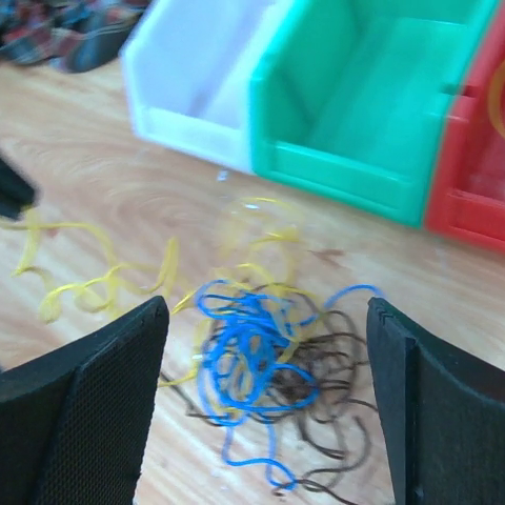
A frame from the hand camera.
In normalised coordinates running from -1 at the left edge to +1 at the right edge, is the green bin seen at [360, 73]'s horizontal coordinate negative or positive? -> positive
Would the green bin seen at [360, 73] have to move leftward in the picture to reach its centre? -> yes
